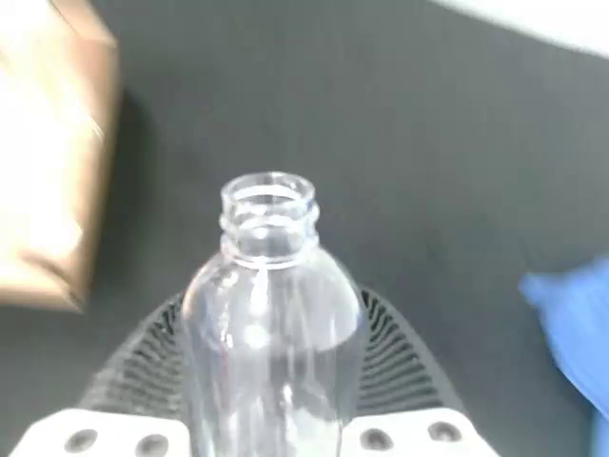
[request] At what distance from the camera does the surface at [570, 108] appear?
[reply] ~40.9 cm
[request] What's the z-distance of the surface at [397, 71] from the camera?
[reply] ~35.8 cm
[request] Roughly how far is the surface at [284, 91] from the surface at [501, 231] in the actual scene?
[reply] ~20.2 cm
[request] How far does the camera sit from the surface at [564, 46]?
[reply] ~43.1 cm
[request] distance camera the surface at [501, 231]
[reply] ~34.4 cm
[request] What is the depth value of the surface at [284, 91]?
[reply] ~32.0 cm
